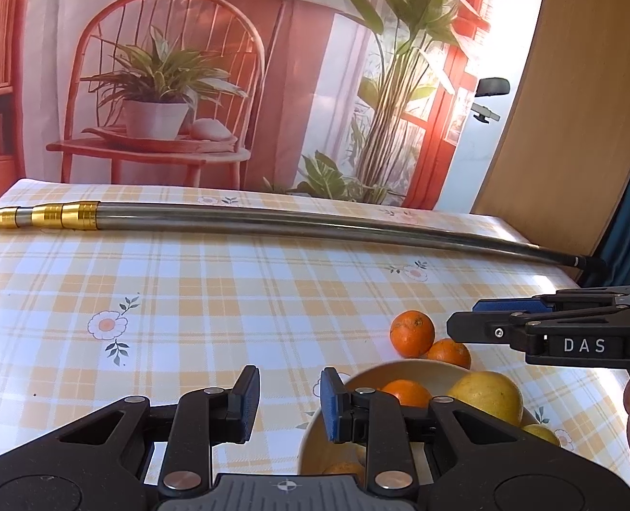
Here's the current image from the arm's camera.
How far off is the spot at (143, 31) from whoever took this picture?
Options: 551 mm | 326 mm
551 mm

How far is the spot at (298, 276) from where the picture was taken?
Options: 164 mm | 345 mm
345 mm

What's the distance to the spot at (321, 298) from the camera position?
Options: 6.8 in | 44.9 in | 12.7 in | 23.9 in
12.7 in

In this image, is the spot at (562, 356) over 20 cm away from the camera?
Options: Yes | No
No

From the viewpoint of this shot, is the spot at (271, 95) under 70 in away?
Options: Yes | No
Yes

